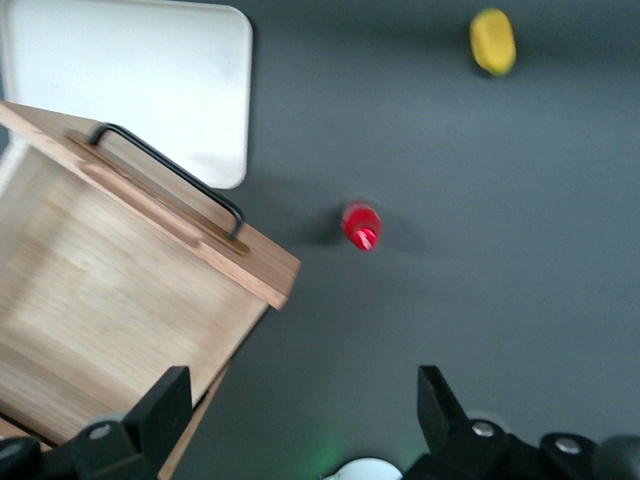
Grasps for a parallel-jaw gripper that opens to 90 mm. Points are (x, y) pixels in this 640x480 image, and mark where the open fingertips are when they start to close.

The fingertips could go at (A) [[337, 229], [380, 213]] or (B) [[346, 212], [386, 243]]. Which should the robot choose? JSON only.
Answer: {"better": "B", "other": "slips"}

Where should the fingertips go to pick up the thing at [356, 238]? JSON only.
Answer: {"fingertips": [[340, 237], [383, 222]]}

